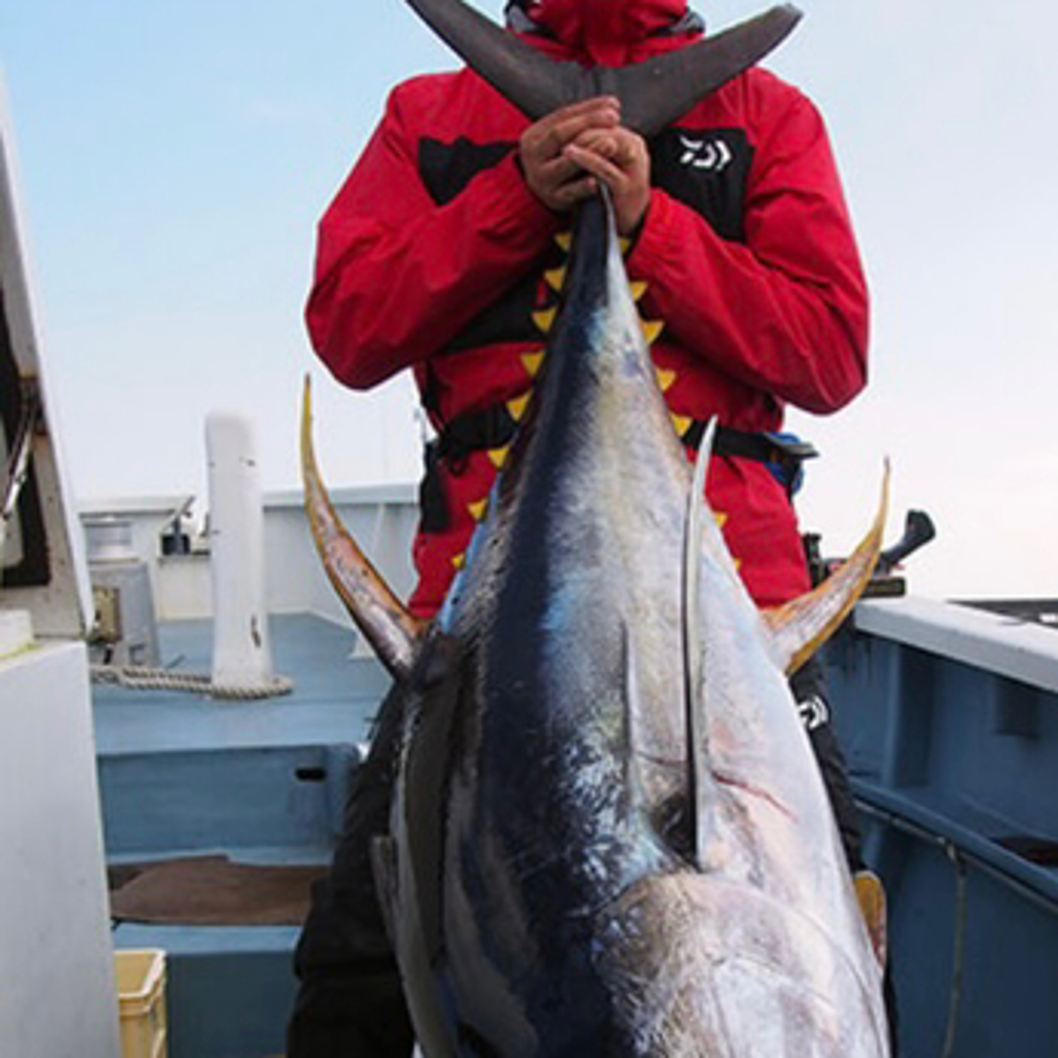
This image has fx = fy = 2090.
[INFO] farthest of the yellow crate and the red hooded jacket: The yellow crate
